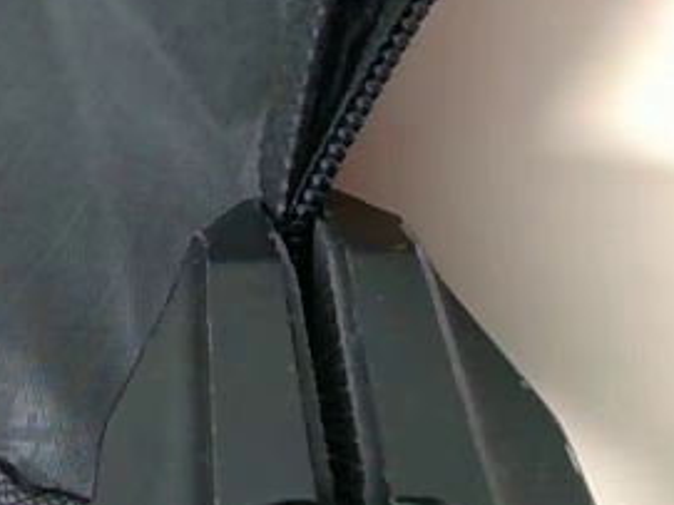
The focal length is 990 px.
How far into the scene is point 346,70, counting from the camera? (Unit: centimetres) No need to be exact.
9
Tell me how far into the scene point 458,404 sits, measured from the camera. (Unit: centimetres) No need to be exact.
7
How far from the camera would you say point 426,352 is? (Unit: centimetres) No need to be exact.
7
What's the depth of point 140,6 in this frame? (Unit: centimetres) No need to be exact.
12
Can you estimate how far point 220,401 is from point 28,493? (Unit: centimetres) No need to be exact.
5
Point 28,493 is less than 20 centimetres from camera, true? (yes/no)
yes
